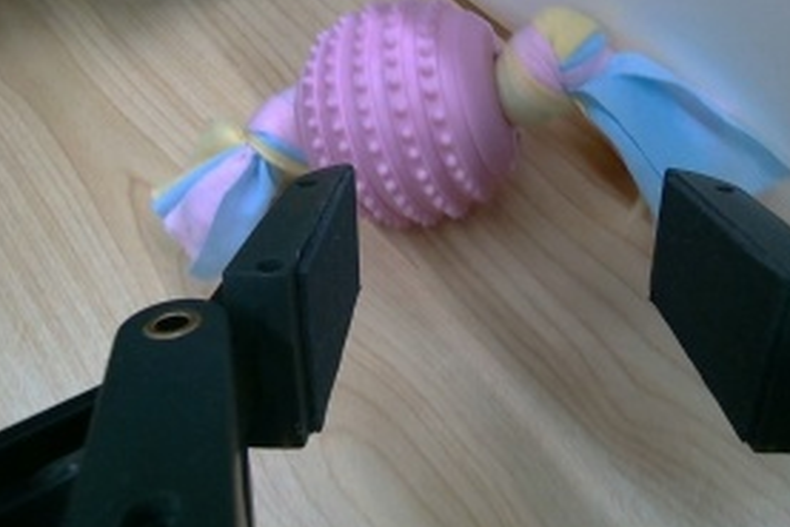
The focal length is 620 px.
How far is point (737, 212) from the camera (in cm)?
8.5
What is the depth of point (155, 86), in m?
0.20
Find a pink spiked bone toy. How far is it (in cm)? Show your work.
Location: (412, 101)
Edges: (444, 1), (474, 204)
Size in pixels = √((474 − 444)² + (204 − 1)²) = 205 px
True size ≈ 4.8 cm
Distance from the camera = focal length × true size ÷ size in pixels = 620 × 4.8 ÷ 205 = 14.5 cm
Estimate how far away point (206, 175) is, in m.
0.16
